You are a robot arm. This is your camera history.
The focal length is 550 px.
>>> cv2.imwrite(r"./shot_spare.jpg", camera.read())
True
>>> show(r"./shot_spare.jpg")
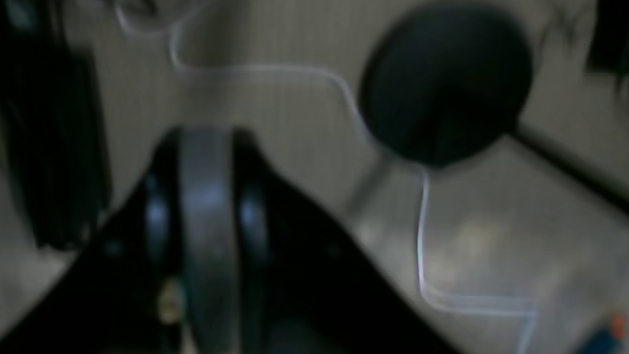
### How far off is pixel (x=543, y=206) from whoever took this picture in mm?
936

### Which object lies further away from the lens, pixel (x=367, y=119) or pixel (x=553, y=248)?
pixel (x=553, y=248)

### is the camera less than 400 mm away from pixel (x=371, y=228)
No

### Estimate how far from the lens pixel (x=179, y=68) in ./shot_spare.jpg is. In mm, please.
673

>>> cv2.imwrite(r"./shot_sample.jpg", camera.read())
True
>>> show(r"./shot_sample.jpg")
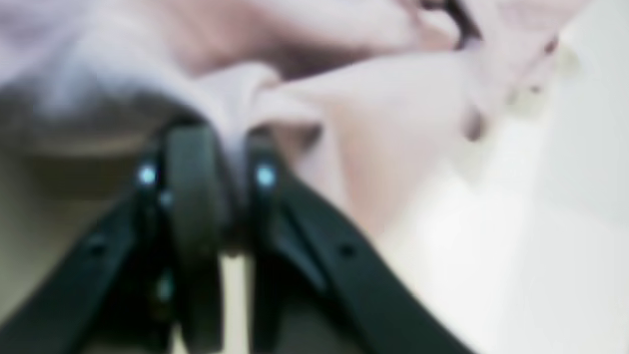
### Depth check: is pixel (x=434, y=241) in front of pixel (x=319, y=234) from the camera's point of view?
No

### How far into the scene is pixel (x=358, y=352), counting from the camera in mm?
67

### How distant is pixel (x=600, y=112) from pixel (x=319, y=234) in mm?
399

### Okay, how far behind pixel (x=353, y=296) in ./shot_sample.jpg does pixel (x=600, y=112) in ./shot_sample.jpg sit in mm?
356

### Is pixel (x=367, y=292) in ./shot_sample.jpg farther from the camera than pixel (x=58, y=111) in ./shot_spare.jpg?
No

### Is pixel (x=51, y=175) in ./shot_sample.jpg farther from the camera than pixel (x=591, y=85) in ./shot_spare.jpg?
No

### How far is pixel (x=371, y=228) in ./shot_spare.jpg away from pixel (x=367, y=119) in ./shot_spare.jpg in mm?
188

